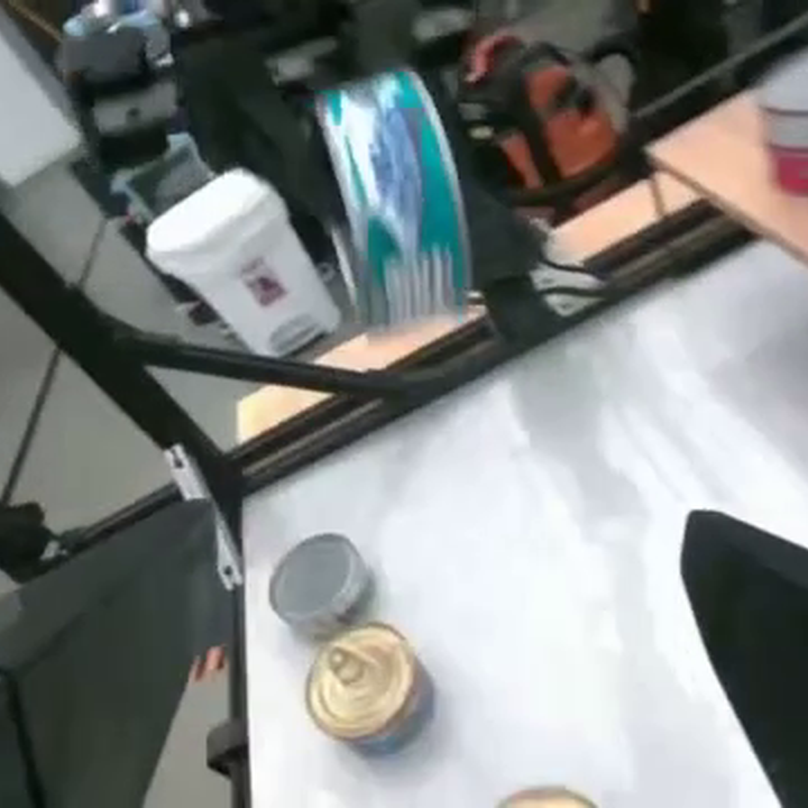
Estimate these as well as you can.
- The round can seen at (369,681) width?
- roughly 3.3 in
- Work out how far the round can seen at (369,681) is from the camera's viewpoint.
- roughly 20.2 in
